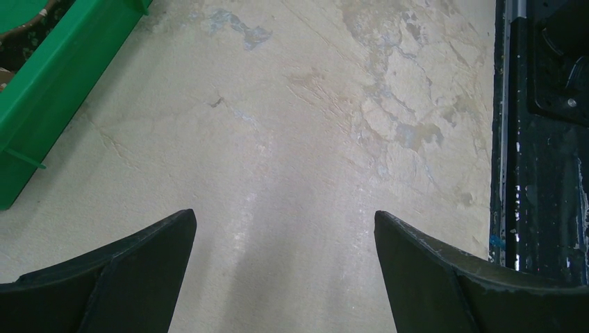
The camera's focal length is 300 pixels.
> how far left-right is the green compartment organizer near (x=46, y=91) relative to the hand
15.0 cm to the left
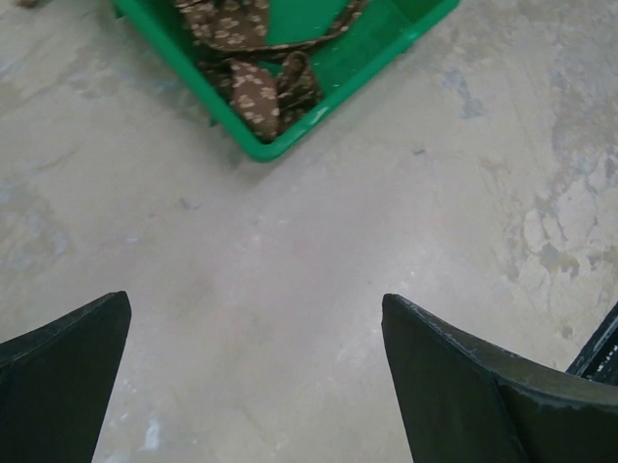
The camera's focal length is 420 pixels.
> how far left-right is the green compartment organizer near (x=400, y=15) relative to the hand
13.1 cm to the right
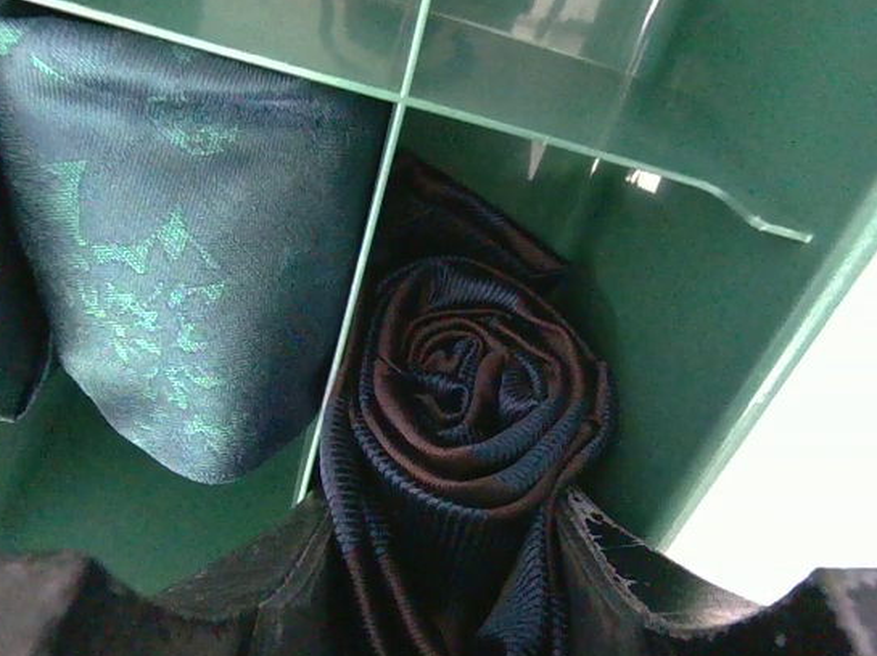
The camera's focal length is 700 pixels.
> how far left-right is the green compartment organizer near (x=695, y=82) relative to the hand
4.9 cm to the right
